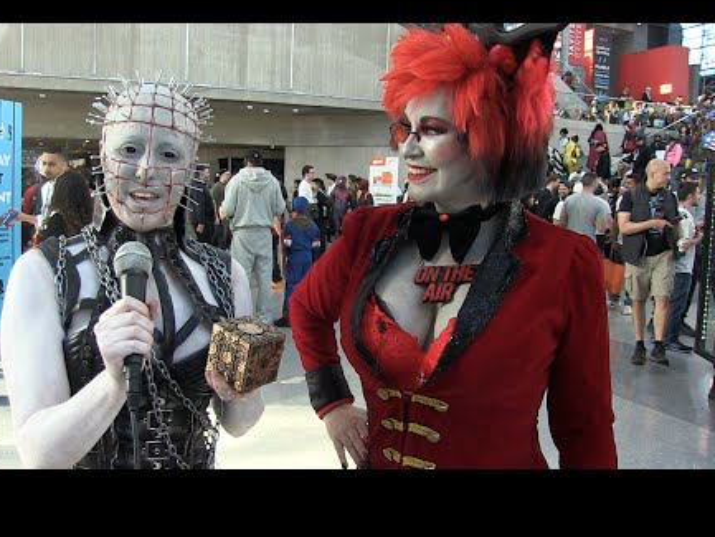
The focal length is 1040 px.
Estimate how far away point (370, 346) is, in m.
1.513
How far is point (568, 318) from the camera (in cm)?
146.7
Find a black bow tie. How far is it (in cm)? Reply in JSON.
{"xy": [448, 223], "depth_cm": 153.6}
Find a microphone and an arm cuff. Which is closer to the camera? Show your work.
Microphone: pixel (136, 288), depth ≈ 138.6 cm
Arm cuff: pixel (327, 387), depth ≈ 163.1 cm
Depths: 138.6 < 163.1
Closer: microphone
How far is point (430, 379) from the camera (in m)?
1.457
